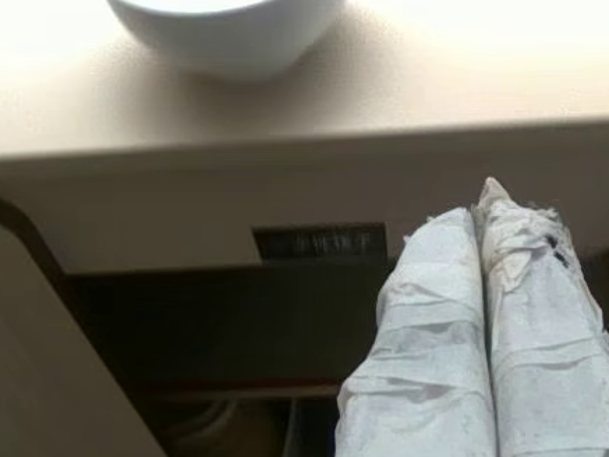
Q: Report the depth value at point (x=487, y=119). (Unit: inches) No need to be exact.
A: ~15 inches.
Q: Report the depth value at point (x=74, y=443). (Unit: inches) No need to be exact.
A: ~25 inches.
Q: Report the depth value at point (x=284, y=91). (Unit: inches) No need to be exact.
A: ~16 inches.
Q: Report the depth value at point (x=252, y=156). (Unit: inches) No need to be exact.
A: ~16 inches.
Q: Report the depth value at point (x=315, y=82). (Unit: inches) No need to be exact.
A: ~16 inches.
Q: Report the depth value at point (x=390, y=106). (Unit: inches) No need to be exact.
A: ~15 inches.
